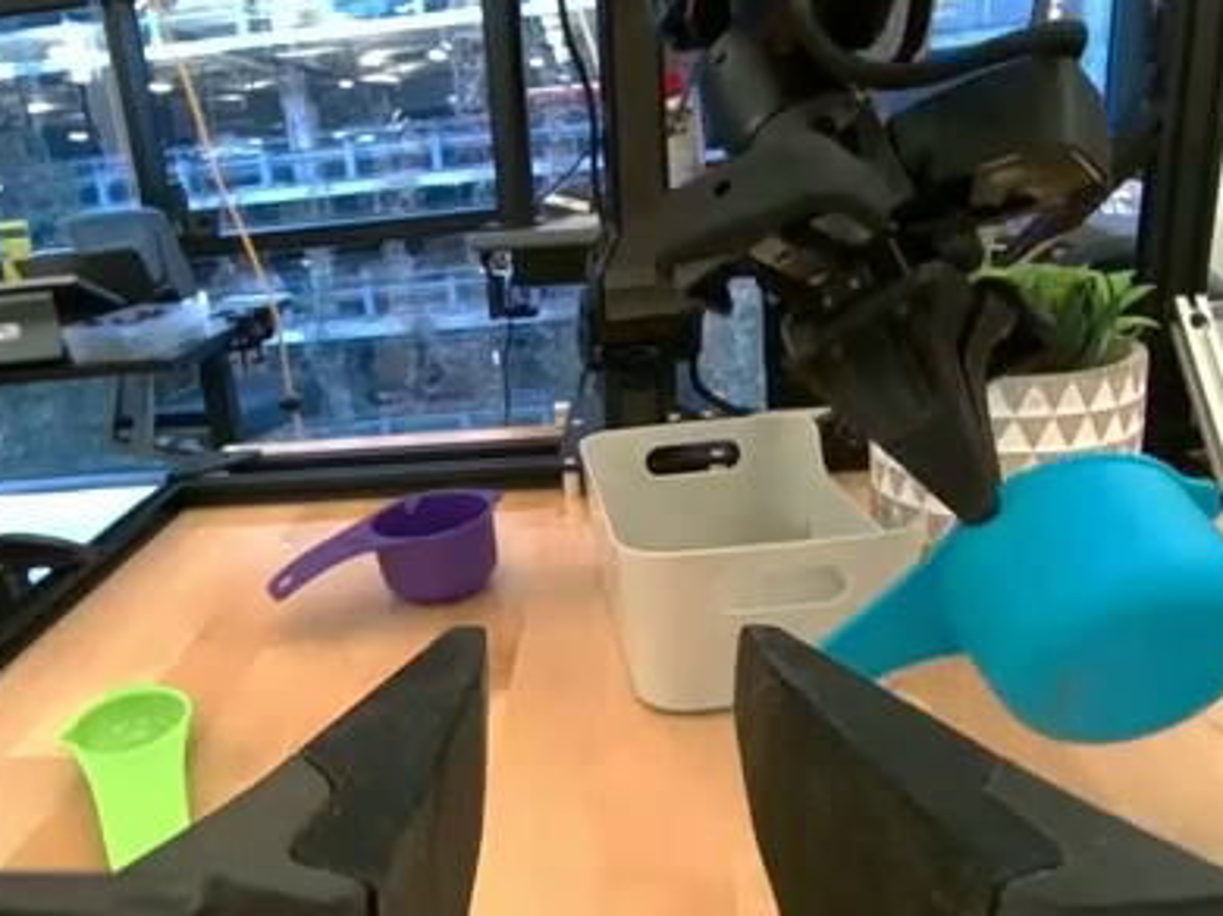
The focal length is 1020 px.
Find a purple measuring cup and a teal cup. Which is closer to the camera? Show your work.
Purple measuring cup: pixel (431, 534), depth ≈ 57.5 cm
Teal cup: pixel (1092, 597), depth ≈ 28.4 cm
Comparison: 28.4 < 57.5
Closer to the camera: teal cup
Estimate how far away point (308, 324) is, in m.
3.418
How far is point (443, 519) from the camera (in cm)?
63.3
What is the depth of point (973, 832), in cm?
6.3
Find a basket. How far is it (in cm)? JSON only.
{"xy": [751, 503], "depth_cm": 62.0}
